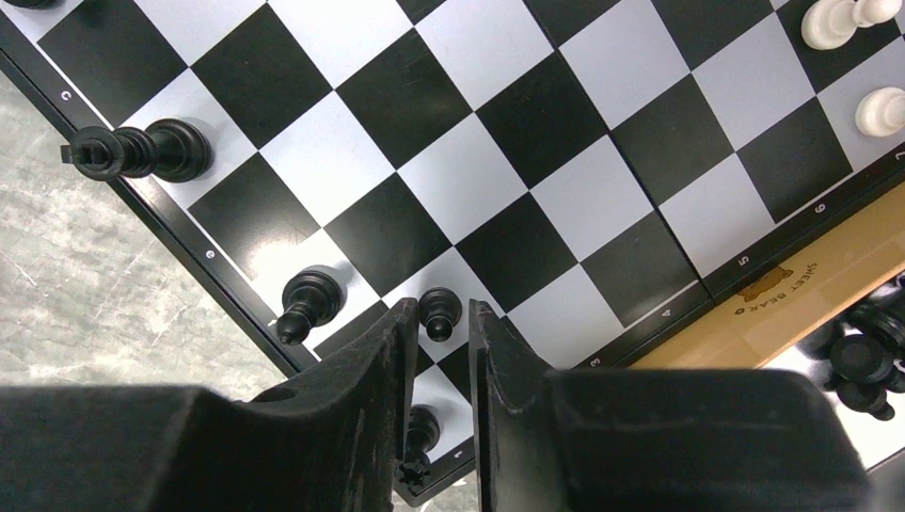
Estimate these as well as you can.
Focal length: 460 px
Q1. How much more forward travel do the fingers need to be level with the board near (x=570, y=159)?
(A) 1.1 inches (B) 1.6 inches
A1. B

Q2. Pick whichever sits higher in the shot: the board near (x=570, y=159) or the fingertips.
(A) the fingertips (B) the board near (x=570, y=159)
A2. B

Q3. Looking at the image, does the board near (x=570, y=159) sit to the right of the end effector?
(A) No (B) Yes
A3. B

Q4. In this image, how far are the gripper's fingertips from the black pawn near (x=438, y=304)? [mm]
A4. 9 millimetres

